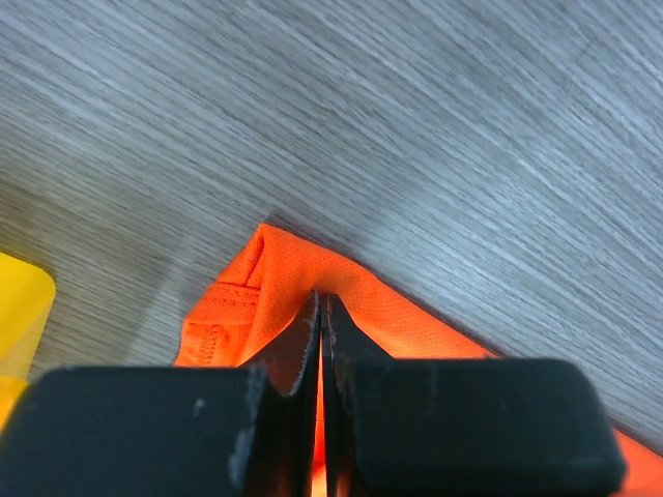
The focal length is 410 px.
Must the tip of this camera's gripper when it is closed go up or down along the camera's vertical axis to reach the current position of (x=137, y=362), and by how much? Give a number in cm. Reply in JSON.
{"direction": "down", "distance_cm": 2.8}

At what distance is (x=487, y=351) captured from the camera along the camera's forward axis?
0.17m

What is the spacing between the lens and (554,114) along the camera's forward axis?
0.12m

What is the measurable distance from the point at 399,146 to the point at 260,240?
0.06 meters

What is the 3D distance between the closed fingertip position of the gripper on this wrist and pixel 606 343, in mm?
122

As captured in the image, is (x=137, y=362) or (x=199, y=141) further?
(x=137, y=362)

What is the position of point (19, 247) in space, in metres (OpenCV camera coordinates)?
(-0.108, -0.001, 0.139)

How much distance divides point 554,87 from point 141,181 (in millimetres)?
129

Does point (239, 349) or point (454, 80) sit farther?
point (239, 349)

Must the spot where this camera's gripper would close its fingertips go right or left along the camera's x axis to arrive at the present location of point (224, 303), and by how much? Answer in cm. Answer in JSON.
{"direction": "left", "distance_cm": 3.5}

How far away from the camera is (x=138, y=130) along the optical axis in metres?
0.12

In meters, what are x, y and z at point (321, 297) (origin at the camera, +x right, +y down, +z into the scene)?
(-0.004, 0.016, 0.141)

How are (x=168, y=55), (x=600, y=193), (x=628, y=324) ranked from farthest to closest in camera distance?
(x=628, y=324) > (x=600, y=193) > (x=168, y=55)

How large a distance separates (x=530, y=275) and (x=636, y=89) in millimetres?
67

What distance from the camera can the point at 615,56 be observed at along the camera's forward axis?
4.48 inches

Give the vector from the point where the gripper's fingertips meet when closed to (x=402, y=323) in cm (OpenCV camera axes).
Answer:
(3.0, 0.9, 0.5)

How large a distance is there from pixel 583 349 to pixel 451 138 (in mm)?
113

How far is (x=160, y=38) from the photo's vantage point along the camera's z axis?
10.9 centimetres

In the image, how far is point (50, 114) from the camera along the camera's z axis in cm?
11.8

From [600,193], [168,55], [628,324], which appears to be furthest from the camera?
[628,324]

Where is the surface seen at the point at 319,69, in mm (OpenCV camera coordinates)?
(-4, -51, 114)

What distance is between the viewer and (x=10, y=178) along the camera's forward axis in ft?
0.42

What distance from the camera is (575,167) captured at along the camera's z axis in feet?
0.43

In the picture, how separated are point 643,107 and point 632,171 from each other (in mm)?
20

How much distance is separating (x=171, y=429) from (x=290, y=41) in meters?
0.11

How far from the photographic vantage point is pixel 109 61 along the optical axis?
111 mm

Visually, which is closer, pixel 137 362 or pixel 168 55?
pixel 168 55
